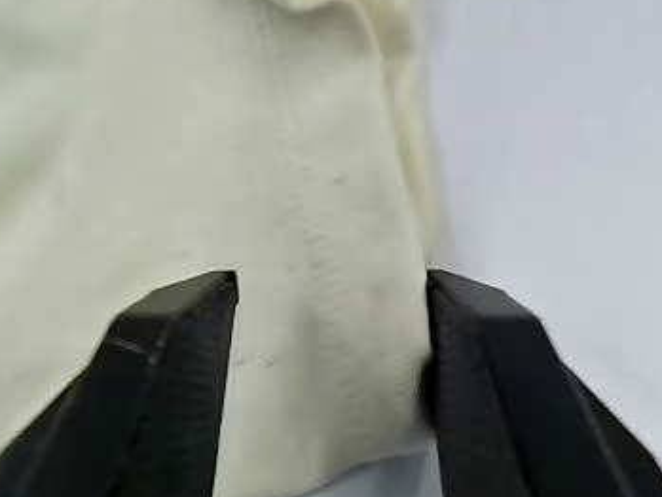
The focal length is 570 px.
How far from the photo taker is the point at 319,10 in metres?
0.107

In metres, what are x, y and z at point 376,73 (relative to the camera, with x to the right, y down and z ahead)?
(0.008, -0.032, 0.106)

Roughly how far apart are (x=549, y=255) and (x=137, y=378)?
0.073 meters

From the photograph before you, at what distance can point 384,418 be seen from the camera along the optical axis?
3.90 inches

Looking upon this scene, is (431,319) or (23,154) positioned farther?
(23,154)

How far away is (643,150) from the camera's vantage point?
4.04 inches

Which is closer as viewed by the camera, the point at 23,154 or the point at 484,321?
the point at 484,321

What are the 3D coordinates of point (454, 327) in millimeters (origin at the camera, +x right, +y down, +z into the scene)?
(17, 11, 78)

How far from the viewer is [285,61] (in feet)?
0.363

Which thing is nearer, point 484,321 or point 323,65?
point 484,321

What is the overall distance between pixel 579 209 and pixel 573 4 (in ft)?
0.126

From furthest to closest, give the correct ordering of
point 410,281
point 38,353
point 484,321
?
1. point 38,353
2. point 410,281
3. point 484,321

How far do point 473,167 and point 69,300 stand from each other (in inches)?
3.81

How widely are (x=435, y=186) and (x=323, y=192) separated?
21 millimetres

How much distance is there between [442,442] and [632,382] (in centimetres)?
4.0

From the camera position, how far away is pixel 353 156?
106 mm

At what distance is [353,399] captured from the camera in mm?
101

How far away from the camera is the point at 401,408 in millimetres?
97

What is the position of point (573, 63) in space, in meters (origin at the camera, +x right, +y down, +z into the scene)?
(0.045, -0.034, 0.106)

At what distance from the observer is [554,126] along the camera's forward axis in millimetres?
106

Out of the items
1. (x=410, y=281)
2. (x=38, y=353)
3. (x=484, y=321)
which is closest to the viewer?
(x=484, y=321)

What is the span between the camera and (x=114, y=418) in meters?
0.061

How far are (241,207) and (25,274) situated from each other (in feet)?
0.209
